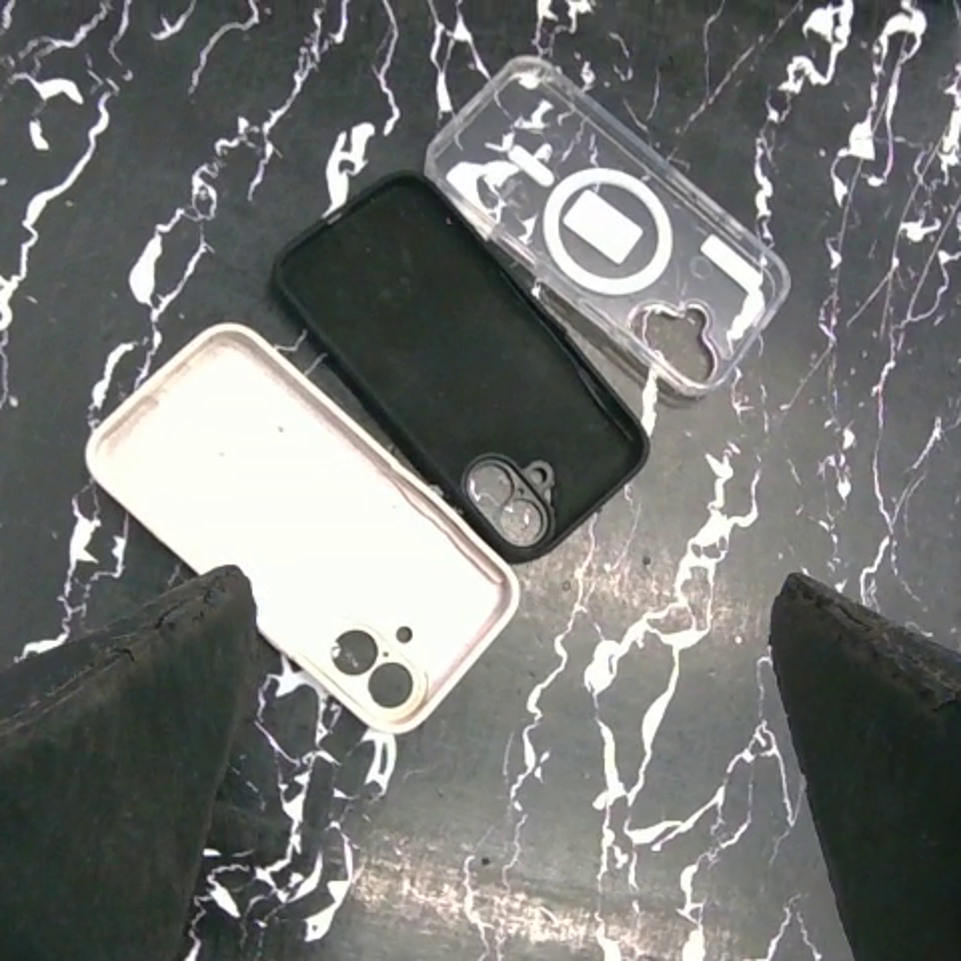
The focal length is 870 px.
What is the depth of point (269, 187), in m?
0.331
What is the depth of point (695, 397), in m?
0.355
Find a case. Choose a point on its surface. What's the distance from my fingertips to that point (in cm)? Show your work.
Where the fingertips would meet: at (511, 592), depth: about 14.9 cm
Case: at (567, 191), depth: about 35.9 cm
Ahead = object depth - fingertip depth = 35.9 - 14.9 = 21.0 cm
Right of the fingertips: about 2.0 cm
Down from the fingertips: about -14.1 cm
Straight-line distance = sqrt(ahead^2 + right^2 + down^2) = sqrt(21.0^2 + 2.0^2 + (-14.1)^2) = 25.4 cm
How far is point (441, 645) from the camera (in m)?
0.314
